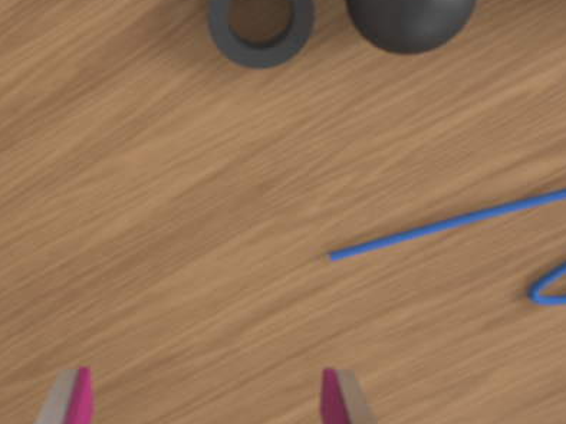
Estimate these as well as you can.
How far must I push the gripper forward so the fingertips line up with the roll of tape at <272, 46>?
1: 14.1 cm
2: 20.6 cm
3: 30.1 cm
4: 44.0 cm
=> 2
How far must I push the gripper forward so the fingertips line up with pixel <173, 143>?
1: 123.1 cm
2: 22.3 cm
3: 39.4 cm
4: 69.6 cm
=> 2
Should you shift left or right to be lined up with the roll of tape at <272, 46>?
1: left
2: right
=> 2
